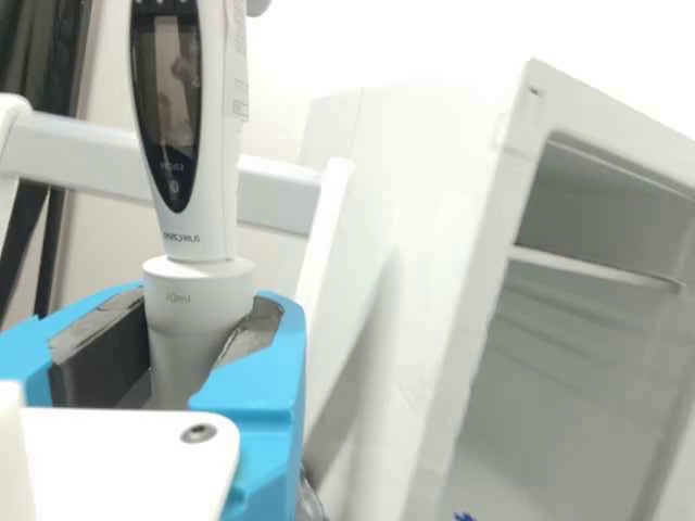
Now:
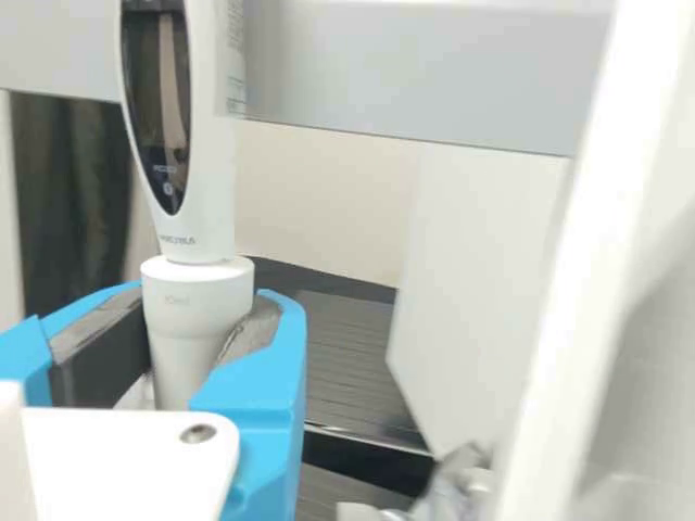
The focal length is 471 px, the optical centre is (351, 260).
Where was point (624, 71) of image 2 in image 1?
[323, 208]
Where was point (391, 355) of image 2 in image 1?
hidden
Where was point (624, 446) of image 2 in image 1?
[354, 407]
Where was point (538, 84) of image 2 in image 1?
[295, 209]
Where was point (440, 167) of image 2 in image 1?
[286, 270]
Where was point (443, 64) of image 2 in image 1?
[261, 197]
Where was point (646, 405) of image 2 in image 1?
[361, 379]
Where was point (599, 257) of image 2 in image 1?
[313, 275]
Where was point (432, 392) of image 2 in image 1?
hidden
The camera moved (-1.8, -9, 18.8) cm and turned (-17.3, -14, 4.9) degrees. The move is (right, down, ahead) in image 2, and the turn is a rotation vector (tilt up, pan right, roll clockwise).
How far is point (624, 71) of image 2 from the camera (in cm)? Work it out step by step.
In image 1: (323, 208)
Lens distortion: small
Without the rotation = (323, 208) rotated by (17.3, 14, -4.9) degrees = (431, 49)
Parallax in x = 431 - 624 = -193 px
Pixels from centre = 431 - 351 = 80 px
Depth = (focal length × move right - pixels from centre × move ahead) / parallax = (471 × (-1.8) - 80 × 18.8) / (-193) = (-847.8 - 1504) / (-193) = -2351.8 / (-193) = 12.2 cm
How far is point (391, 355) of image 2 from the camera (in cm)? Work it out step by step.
In image 1: hidden, so can't triangulate
Estimated depth ≈ 51.3 cm
